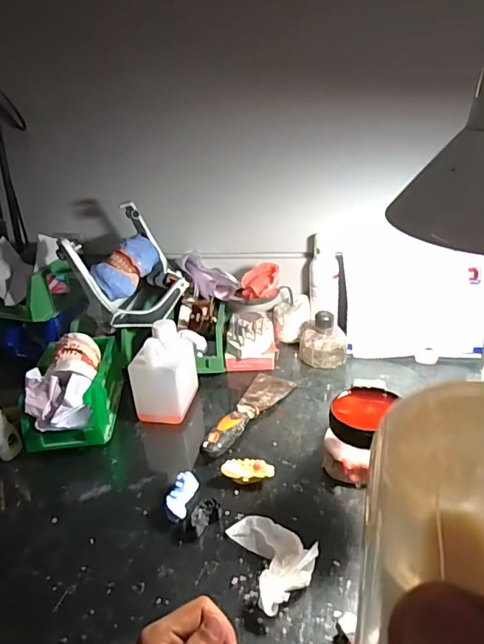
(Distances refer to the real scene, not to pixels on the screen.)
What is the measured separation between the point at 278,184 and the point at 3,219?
0.61m

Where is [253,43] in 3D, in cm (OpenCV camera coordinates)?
(2.5, -60.1, 101.6)

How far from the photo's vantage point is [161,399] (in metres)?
0.64

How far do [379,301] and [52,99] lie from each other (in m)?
0.68

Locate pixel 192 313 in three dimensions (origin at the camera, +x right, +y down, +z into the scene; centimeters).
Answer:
(-8.6, -1.5, 82.8)

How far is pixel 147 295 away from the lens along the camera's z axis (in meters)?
0.84

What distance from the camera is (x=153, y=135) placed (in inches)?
39.97

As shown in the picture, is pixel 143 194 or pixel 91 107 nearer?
pixel 91 107

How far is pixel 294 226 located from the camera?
3.868 feet

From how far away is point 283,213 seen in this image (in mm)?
1160

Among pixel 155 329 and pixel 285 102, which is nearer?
pixel 155 329

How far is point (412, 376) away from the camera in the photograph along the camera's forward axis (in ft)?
2.44

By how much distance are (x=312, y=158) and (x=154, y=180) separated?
37.3 centimetres

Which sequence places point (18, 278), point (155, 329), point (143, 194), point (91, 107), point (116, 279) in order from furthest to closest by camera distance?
point (143, 194), point (91, 107), point (18, 278), point (116, 279), point (155, 329)

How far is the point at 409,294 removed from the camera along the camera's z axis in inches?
30.15

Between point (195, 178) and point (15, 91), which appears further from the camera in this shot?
point (195, 178)

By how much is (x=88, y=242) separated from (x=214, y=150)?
0.37 meters

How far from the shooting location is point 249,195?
3.717ft

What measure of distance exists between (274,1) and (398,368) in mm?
796

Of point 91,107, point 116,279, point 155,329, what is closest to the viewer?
point 155,329

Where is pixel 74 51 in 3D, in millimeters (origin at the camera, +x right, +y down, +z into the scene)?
(-307, -497, 869)

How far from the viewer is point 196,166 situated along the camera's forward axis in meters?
1.07

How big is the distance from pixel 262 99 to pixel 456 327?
2.219 ft
